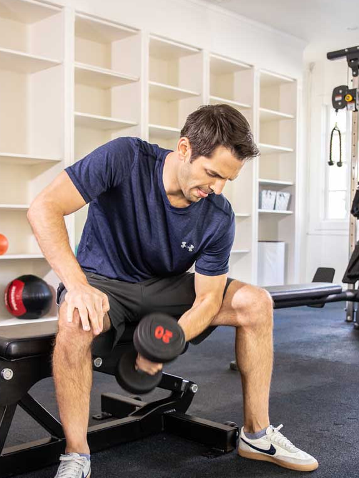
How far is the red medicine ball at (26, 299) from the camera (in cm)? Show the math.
Edges: (4, 296), (54, 296)
Real size ≈ 31.4 cm
Size in the image = 54 - 4 = 50 px
Focal length ≈ 640 px
Depth = focal length × real size / size in the image = 640 × 31.4 / 50 = 401.9 cm
